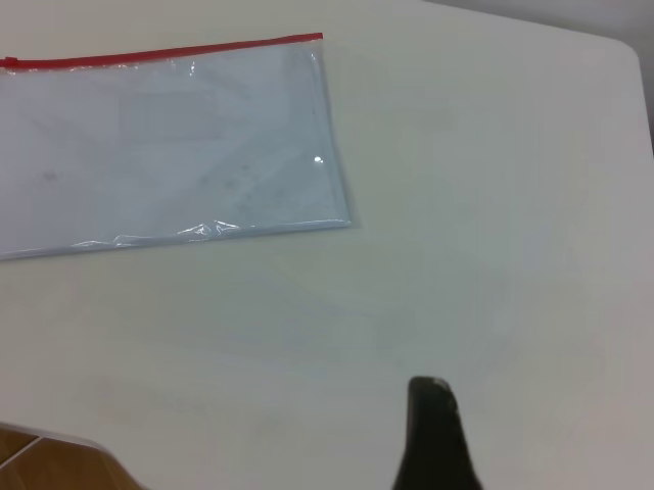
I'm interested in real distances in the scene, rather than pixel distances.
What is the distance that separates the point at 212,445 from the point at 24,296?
19.4 cm

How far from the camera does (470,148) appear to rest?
0.615 metres

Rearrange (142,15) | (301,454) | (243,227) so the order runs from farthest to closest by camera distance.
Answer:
(142,15)
(243,227)
(301,454)

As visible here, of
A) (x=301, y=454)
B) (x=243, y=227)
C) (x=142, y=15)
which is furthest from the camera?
(x=142, y=15)

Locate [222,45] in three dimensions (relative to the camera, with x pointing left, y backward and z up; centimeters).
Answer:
(10.4, -65.5, 21.5)

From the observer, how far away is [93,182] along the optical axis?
1.823ft

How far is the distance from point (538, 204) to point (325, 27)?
301 millimetres

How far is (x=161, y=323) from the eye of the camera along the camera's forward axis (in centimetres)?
49.4

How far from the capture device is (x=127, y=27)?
2.163ft

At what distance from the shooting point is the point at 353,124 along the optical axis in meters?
0.618

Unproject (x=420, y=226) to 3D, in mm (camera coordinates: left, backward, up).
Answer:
(-90, -563, 22)

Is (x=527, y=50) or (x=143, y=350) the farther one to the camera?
(x=527, y=50)

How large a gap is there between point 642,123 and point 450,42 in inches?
8.61

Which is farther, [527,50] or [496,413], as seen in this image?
[527,50]

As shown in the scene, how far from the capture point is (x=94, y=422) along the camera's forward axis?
451 mm

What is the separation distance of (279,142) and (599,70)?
0.369 m

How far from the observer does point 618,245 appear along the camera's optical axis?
22.51 inches

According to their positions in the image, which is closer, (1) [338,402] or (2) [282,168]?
(1) [338,402]

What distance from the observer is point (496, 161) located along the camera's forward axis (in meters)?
0.610

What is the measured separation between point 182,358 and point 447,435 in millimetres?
403

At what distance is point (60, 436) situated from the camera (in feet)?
1.463

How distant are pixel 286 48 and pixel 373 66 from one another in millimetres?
94

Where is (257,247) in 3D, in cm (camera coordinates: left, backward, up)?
(5.6, -53.7, 0.2)
